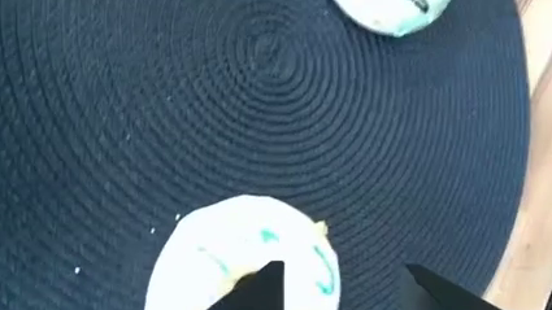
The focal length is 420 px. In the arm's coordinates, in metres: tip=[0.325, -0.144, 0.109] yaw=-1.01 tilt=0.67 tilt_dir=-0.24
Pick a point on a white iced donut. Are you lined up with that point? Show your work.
White iced donut: pixel (248, 231)
Spot straight below the gripper: (224, 270)
Error right in the picture: about -0.001 m
Error up in the picture: about 0.017 m
Picture right, in the arm's axes = (cos(yaw), sin(yaw)) = (cos(-1.01), sin(-1.01)) = (0.532, -0.847)
Picture up, in the arm's axes = (-sin(yaw), cos(yaw)) = (0.847, 0.532)
Move = error right * picture right + error up * picture up = -0.001 * (0.532, -0.847) + 0.017 * (0.847, 0.532) = (0.014, 0.010) m
Goal = tip + move = (0.325, -0.144) + (0.014, 0.010) = (0.339, -0.134) m
Length of the move = sqrt(0.014^2 + 0.010^2) = 0.017 m
Lined up (within 0.02 m)? 0.017 < 0.02, so yes
